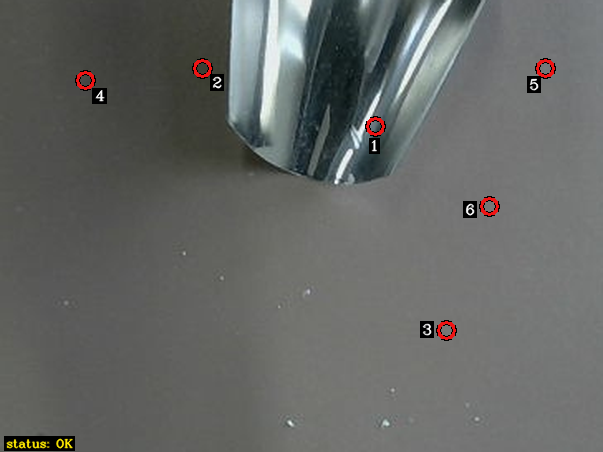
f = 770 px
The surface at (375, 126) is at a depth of 301 mm.
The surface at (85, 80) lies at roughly 321 mm from the camera.
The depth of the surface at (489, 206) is 312 mm.
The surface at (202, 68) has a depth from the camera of 317 mm.
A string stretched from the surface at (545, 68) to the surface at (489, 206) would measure 60 mm.
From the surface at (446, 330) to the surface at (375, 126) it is 90 mm.
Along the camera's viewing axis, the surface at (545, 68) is 307 mm out.
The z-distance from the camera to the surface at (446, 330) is 317 mm.
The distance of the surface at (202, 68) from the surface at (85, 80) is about 49 mm.
